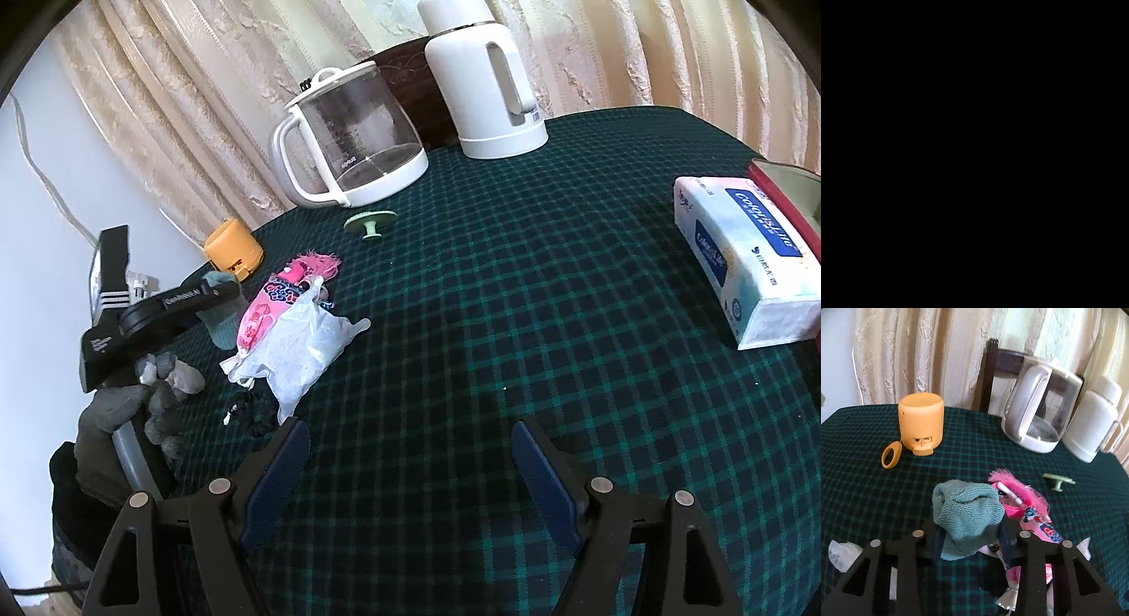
Q: The spot at (1082, 513) vs the pouch located at (1030, 512): how much deeper into the scene is the first? Answer in centimetres. Digits only.
A: 5.6
Q: When you look at this picture and think about how far things are from the camera, which would you say is nearer, the speaker located at (921, 424) or the knitted hat located at (968, 512)?
A: knitted hat
Q: Where along the depth axis is the spot at (921, 418), counting from the camera? Answer in centimetres. Digits only.
A: 18.0
Q: Estimate the real-world distance between the curtains located at (923, 351) and the pouch located at (1030, 512). Answer in centimetres. Digits only.
A: 46.0
